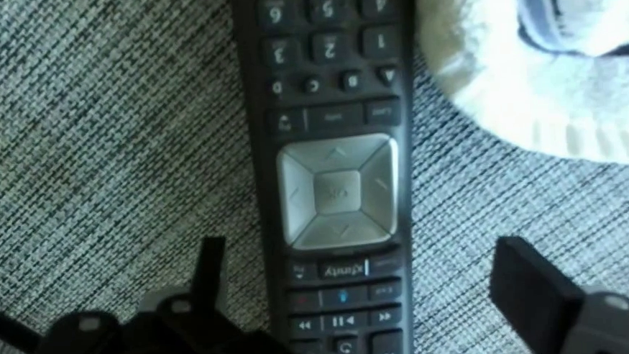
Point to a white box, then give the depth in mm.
I don't see any white box in this image.
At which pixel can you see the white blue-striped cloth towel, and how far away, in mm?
column 576, row 89, 162 mm
